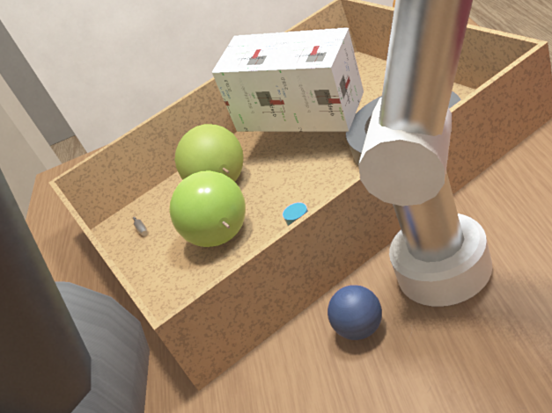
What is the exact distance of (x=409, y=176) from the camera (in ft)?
1.392

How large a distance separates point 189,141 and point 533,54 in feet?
1.070

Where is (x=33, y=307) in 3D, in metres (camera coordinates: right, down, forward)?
(-0.085, 0.036, 0.238)

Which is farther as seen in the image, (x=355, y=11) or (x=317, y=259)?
(x=355, y=11)

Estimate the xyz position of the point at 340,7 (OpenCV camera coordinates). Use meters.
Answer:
(0.076, -0.237, 0.803)

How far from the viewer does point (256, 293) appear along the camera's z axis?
509mm

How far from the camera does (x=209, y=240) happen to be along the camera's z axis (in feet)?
2.003

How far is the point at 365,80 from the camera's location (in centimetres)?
77.8

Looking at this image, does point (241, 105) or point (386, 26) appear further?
point (386, 26)

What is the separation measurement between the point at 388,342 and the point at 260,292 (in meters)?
0.102

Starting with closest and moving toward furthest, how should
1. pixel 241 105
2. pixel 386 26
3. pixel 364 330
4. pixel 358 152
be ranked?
pixel 364 330, pixel 358 152, pixel 241 105, pixel 386 26

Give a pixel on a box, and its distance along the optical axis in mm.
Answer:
(290, 81), 640 mm

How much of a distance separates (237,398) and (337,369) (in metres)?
0.078

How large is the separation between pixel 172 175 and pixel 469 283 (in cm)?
39.8

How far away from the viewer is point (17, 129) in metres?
1.828

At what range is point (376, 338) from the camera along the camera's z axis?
49.4 cm

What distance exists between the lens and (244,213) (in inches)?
24.58

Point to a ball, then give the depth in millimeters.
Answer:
(355, 312), 474 millimeters

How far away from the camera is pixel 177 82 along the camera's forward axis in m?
1.145
